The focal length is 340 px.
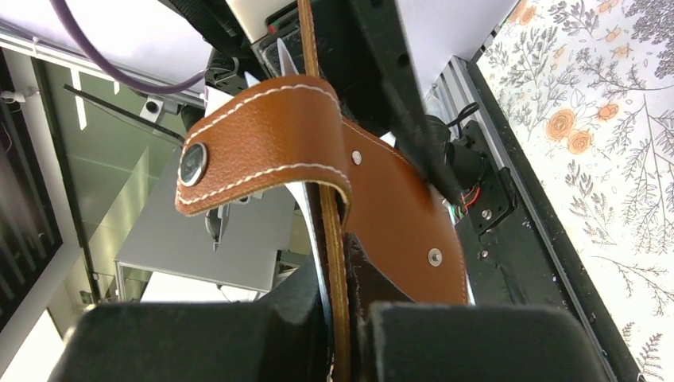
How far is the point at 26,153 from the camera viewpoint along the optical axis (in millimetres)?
2950

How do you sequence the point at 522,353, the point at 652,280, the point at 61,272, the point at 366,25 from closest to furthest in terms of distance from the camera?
the point at 522,353 < the point at 366,25 < the point at 652,280 < the point at 61,272

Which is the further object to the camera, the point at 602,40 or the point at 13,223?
the point at 13,223

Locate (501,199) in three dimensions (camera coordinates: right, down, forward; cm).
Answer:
(21.8, 0.6, 46.3)

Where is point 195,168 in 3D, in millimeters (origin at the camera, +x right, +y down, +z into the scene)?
(-41, -8, 98)

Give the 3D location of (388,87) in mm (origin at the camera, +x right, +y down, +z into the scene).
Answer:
(25, -55, 177)

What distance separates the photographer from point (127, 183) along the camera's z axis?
3413 mm

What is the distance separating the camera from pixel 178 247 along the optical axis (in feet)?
7.313

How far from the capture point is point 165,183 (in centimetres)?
248.9

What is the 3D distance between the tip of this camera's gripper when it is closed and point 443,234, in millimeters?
63

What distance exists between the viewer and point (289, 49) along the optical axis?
15.8cm

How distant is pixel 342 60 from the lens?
0.601ft

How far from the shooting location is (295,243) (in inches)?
98.42

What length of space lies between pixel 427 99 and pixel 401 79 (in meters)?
0.638

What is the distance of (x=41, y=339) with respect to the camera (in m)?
3.499

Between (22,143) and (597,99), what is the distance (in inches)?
153.19

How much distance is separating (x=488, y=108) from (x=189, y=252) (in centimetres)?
213.9

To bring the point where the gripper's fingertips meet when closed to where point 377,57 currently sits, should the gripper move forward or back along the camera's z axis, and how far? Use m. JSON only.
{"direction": "forward", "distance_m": 0.022}

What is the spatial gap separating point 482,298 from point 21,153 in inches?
150.77

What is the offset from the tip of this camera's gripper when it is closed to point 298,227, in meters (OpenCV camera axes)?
(-0.312, 0.222, 2.429)

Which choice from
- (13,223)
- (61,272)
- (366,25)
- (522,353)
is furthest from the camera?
(61,272)

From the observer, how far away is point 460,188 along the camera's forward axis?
0.523 metres

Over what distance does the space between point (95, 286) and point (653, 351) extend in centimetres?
568.9

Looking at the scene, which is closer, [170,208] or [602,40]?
[602,40]

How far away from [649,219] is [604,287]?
0.072m

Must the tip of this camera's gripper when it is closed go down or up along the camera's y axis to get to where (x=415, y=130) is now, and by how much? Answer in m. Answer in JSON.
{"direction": "up", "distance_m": 0.052}

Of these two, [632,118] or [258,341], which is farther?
[632,118]
